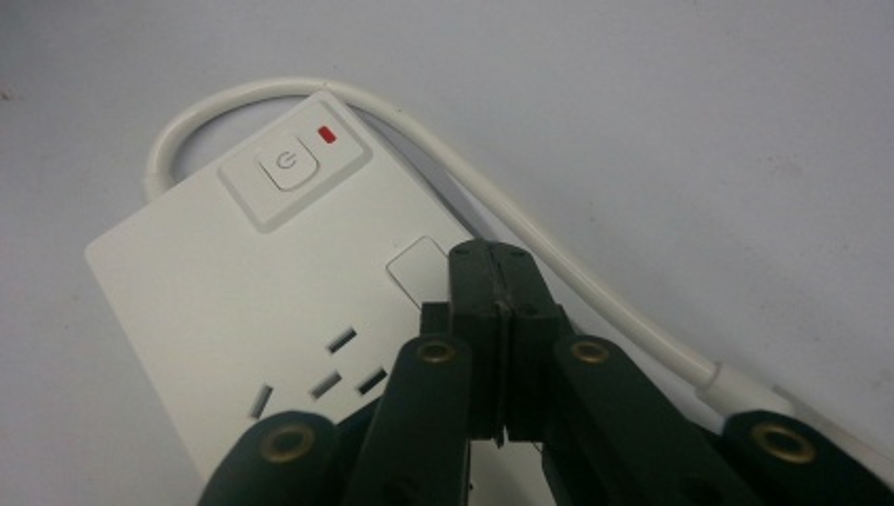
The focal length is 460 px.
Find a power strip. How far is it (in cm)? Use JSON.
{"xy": [270, 273], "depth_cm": 11.8}
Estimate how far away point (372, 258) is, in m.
0.117
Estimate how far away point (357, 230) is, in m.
0.120
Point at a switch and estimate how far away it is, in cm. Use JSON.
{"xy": [283, 159], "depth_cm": 12.8}
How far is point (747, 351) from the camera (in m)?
0.127
